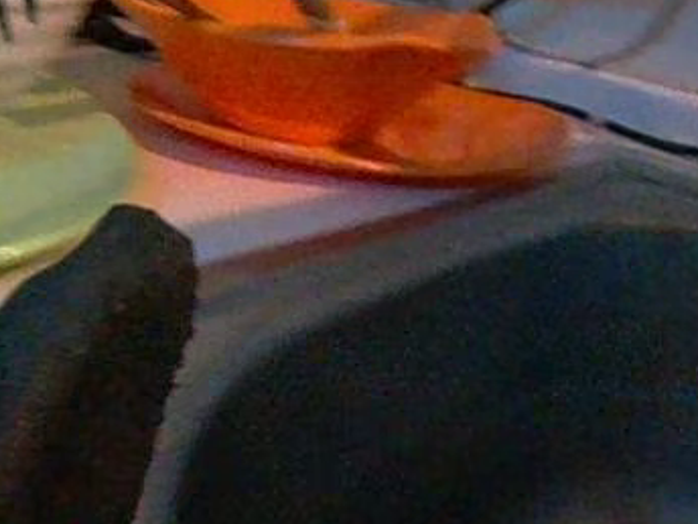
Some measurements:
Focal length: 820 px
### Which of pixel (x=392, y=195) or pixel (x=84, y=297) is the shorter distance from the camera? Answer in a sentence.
In this photo, of pixel (x=392, y=195) and pixel (x=84, y=297), the one closer to the camera is pixel (x=84, y=297).

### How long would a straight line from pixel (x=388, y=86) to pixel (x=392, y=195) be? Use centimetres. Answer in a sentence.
Measured point to point, pixel (x=388, y=86) and pixel (x=392, y=195) are 4.9 cm apart.

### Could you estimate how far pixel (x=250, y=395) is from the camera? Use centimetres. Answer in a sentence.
Relative to the camera, pixel (x=250, y=395) sits at a depth of 21.4 cm.

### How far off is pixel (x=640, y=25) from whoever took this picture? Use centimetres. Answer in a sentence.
From the viewpoint of this photo, pixel (x=640, y=25) is 48.1 cm away.

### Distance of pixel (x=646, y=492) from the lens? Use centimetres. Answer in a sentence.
The distance between the camera and pixel (x=646, y=492) comes out to 39.9 cm.

